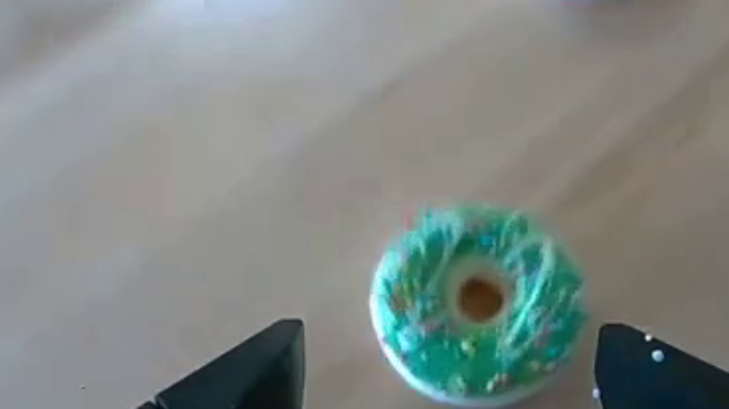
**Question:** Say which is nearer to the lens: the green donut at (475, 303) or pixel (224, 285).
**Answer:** The green donut at (475, 303)

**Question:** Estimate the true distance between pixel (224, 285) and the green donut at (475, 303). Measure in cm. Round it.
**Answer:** 7 cm

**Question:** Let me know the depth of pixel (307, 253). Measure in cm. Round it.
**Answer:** 18 cm

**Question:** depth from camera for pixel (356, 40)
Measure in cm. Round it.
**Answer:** 21 cm

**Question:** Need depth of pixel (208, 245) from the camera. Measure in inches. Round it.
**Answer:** 7 in

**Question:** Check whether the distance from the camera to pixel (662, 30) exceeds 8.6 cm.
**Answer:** Yes

